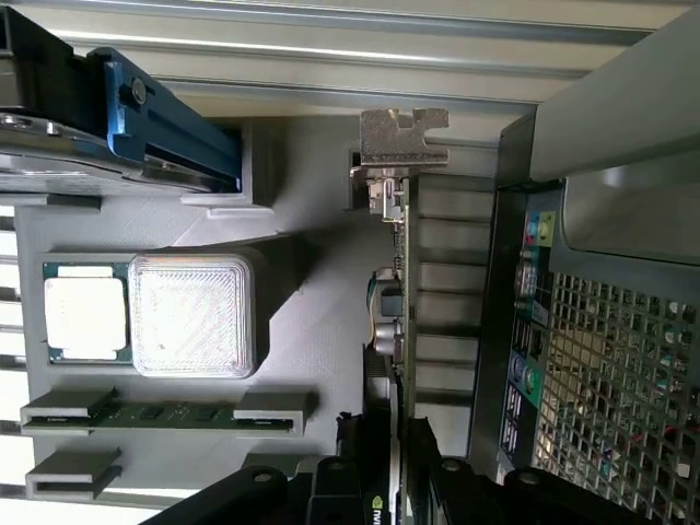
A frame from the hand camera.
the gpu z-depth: 0.132m.
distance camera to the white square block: 0.091m.
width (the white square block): 0.027m.
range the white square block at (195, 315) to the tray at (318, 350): 0.151m.
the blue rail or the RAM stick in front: The blue rail.
